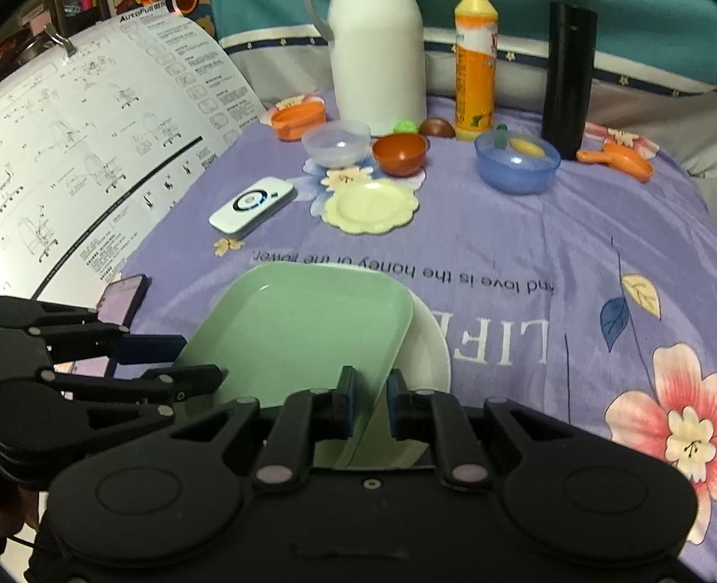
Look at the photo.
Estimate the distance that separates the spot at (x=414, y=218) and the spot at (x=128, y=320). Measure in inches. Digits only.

12.5

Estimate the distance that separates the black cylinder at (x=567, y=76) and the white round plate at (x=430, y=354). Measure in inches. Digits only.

15.6

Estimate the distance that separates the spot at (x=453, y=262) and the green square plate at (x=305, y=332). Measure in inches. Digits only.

6.1

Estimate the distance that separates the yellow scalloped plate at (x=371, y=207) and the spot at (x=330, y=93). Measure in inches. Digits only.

15.2

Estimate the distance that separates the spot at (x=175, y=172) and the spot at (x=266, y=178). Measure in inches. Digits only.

8.5

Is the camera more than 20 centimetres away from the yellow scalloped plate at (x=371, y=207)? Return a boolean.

true

